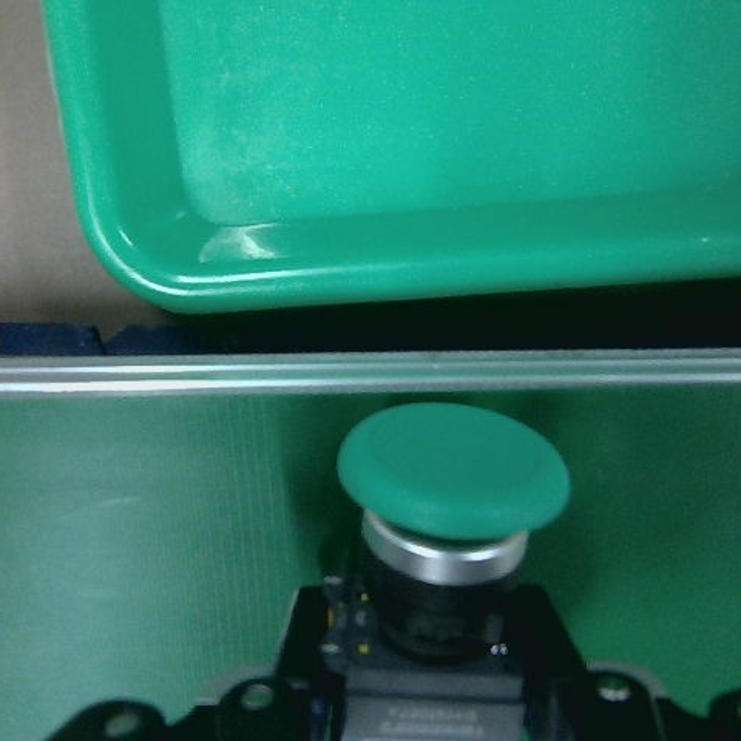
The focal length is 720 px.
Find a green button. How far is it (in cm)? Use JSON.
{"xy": [451, 471], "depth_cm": 12.4}
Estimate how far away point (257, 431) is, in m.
0.149
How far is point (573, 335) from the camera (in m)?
0.207
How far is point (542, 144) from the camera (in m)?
0.194
